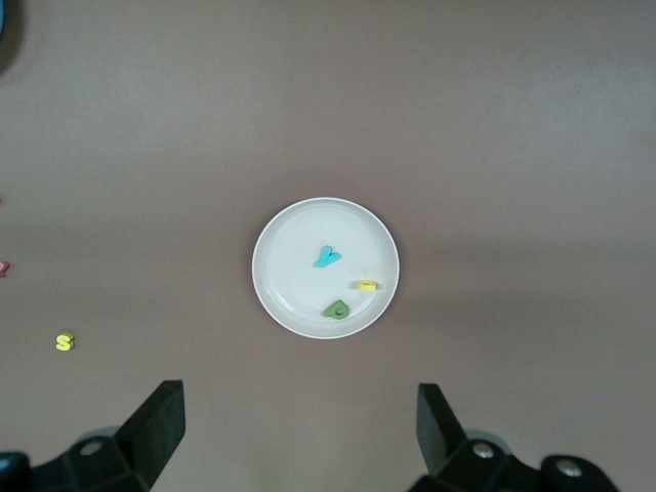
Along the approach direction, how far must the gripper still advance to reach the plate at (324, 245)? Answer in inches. 15.3
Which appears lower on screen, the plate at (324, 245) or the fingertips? the fingertips
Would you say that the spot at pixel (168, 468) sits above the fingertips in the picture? no
